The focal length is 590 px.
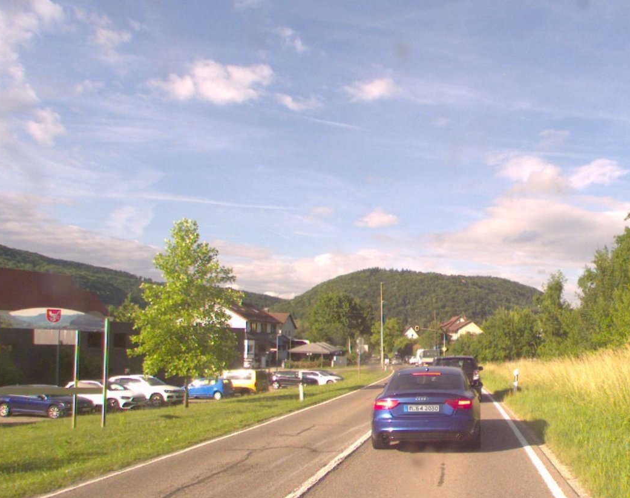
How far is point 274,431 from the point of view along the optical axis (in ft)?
41.7

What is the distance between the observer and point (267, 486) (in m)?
7.10

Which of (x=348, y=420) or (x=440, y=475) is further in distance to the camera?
(x=348, y=420)

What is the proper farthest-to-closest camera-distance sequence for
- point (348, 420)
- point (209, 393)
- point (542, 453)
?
point (209, 393) > point (348, 420) > point (542, 453)

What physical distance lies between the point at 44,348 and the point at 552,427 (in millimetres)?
42125

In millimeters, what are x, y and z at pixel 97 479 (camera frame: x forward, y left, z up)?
(8201, 2718, -2978)

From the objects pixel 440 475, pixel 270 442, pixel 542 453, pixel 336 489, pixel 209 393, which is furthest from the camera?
pixel 209 393

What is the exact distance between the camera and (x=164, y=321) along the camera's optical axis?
26457mm

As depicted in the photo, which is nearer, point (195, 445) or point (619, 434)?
point (619, 434)

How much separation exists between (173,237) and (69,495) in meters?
20.7

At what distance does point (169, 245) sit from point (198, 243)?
3.79 ft

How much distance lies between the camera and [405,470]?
745 centimetres

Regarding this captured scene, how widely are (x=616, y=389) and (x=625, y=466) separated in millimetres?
6581

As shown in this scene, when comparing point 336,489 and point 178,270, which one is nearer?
point 336,489

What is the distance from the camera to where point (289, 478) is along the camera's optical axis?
23.9ft

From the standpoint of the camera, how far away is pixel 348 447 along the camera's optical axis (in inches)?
381

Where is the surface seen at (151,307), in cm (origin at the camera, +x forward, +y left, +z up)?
(2706, 643, -254)

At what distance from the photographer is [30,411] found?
99.9 feet

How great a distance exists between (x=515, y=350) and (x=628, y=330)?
39282 mm

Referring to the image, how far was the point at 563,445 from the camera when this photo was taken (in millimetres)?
8464

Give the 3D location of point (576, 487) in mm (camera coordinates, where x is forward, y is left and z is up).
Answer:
(6018, -2991, -2683)

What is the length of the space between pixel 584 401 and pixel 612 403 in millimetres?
2586

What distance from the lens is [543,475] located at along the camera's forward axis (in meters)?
6.58
